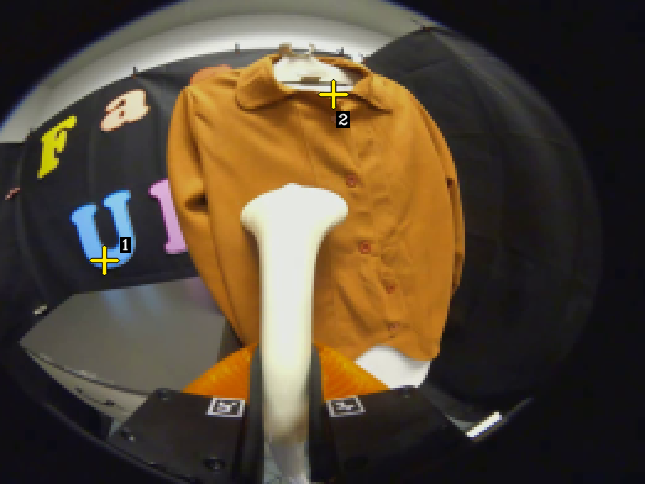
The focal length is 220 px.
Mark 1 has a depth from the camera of 534 mm.
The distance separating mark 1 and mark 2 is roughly 960 mm.
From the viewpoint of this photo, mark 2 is 249 mm away.
